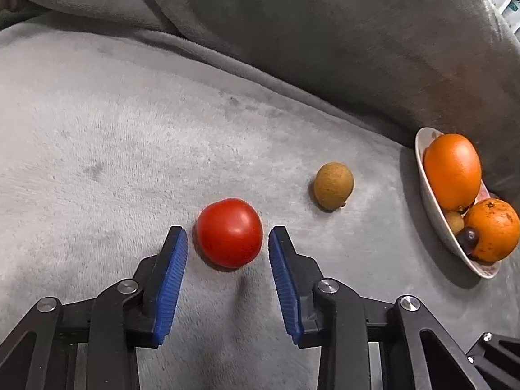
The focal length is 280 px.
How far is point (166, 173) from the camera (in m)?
0.151
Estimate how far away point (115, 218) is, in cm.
12.7
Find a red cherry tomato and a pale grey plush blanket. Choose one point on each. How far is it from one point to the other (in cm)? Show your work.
Red cherry tomato: pixel (229, 234), depth ≈ 12.0 cm
Pale grey plush blanket: pixel (59, 146), depth ≈ 13.6 cm
Offset in the image plane ≈ 10.4 cm
Depth offset = 13.6 - 12.0 = 1.6 cm
Total distance = sqrt(offset in the image plane^2 + depth offset^2) = sqrt(10.4^2 + 1.6^2) = 10.5 cm
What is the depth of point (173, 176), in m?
0.151
